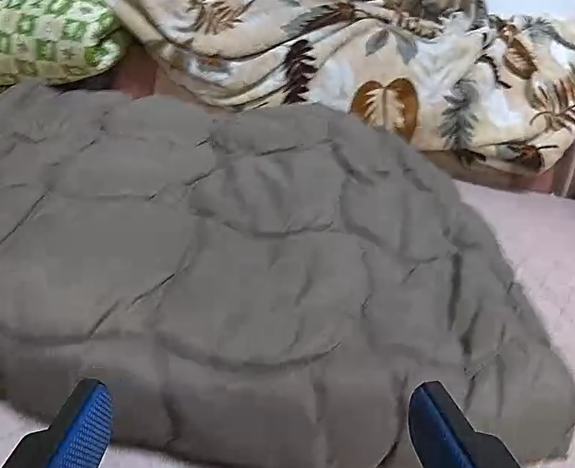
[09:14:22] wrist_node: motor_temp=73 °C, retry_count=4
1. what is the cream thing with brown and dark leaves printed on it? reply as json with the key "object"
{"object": "leaf-patterned fabric"}
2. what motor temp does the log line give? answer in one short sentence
the motor temp is 73 °C.
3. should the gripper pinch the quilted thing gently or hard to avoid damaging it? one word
gently
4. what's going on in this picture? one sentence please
a puffy grey quilted item is spread out on a pale pinkish surface, with leaf-patterned fabric behind it and two blue-and-black gripper tips at the bottom edge.
5. Distance of point (84, 25) from the lens, in metres? Roughly is fine.
0.63
6. What's the depth of the blanket at (345, 51) in this frame, in metres? Roughly is fine.
0.71
